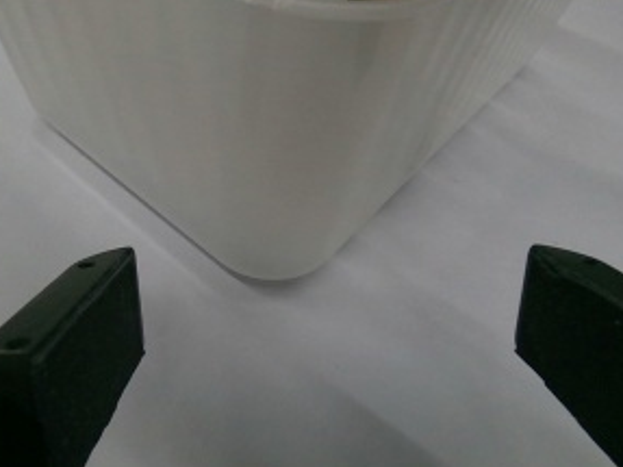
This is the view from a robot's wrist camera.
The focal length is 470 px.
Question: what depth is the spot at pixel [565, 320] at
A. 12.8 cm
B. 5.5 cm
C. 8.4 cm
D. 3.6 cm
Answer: C.

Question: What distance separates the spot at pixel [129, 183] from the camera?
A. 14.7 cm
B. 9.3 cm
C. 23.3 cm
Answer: A.

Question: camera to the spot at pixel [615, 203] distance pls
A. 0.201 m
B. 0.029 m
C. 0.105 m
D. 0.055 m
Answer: A.

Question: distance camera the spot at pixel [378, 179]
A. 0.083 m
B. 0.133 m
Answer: B.

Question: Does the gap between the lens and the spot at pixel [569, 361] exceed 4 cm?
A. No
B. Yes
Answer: B.

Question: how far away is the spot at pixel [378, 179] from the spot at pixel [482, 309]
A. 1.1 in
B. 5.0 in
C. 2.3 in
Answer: C.

